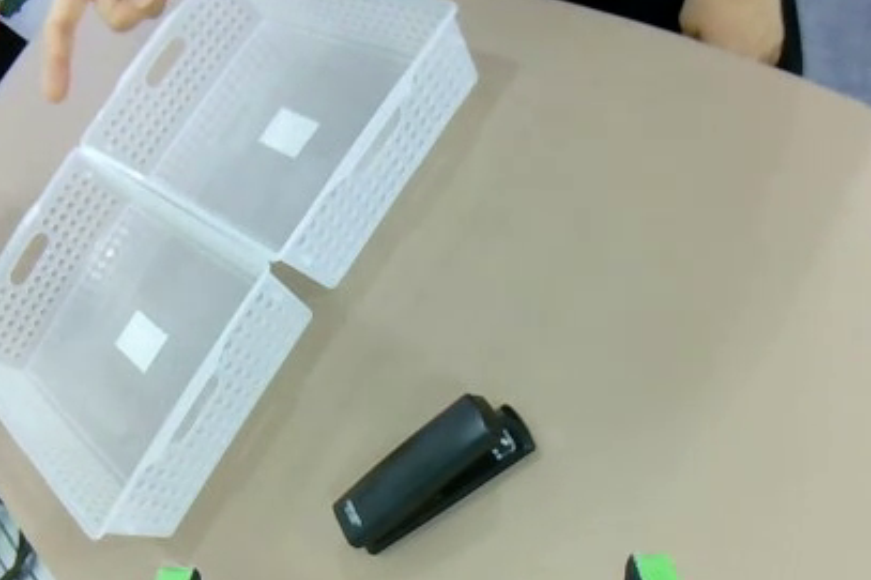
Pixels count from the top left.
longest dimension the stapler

I'd put the stapler at 121 mm.

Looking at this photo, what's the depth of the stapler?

It's 421 mm away.

